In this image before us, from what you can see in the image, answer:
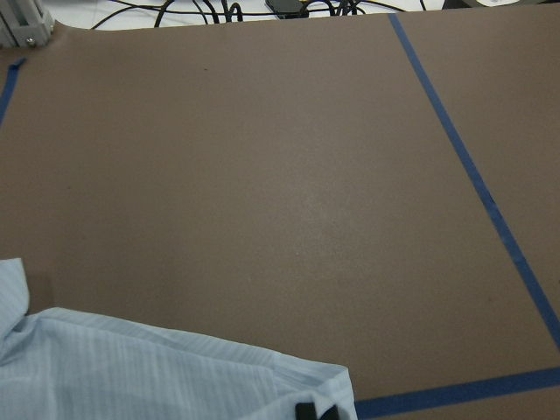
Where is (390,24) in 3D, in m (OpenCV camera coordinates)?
(0.124, -0.209, 0.457)

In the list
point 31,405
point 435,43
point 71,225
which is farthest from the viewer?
point 435,43

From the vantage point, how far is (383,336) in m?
0.255

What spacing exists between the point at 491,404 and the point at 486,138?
22.3 cm

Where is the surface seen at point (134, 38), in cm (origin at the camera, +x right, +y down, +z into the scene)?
(-15.6, -18.2, 43.1)

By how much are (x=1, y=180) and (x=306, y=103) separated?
263mm

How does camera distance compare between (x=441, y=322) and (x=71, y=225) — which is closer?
(x=441, y=322)

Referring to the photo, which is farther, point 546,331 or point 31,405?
point 546,331

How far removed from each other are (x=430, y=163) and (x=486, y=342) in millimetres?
149

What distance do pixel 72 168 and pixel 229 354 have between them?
201mm

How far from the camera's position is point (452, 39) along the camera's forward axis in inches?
17.45

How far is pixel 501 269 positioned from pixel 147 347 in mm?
243

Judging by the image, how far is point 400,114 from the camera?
14.70 inches

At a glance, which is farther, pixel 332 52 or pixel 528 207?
pixel 332 52

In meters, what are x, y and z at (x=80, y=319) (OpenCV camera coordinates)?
(-0.127, 0.070, 0.255)

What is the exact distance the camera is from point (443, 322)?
0.261 meters

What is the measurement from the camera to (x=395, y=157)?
343mm

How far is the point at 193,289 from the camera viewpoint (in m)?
0.269

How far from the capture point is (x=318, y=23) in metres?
0.456

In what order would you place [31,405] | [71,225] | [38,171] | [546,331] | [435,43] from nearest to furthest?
[31,405]
[546,331]
[71,225]
[38,171]
[435,43]

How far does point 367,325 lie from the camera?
25.9 centimetres

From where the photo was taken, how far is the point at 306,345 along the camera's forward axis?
250mm

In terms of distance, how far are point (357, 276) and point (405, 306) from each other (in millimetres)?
36
